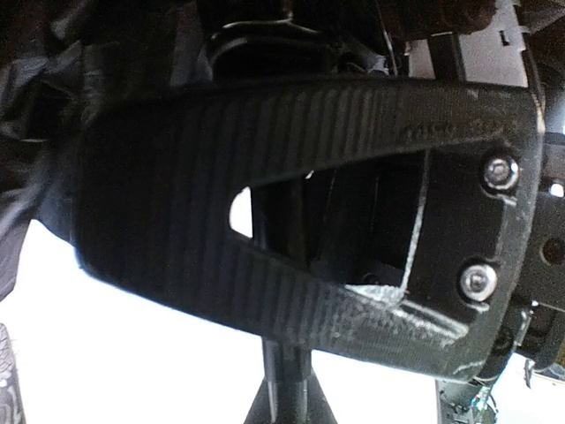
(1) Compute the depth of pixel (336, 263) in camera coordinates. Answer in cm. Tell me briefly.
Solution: Relative to the camera, pixel (336, 263) sits at a depth of 8.8 cm.
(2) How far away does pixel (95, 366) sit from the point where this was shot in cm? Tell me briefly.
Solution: Pixel (95, 366) appears at a camera distance of 30.5 cm.
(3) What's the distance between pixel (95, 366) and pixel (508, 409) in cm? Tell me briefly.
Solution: A straight line from pixel (95, 366) to pixel (508, 409) would be 71.3 cm long.
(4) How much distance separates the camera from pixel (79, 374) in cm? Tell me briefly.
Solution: Pixel (79, 374) has a depth from the camera of 27.8 cm.
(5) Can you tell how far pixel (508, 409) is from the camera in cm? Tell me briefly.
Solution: From the viewpoint of this photo, pixel (508, 409) is 38.8 cm away.
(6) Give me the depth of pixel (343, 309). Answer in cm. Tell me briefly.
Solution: Pixel (343, 309) appears at a camera distance of 3.8 cm.
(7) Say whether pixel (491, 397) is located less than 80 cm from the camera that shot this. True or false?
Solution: True.
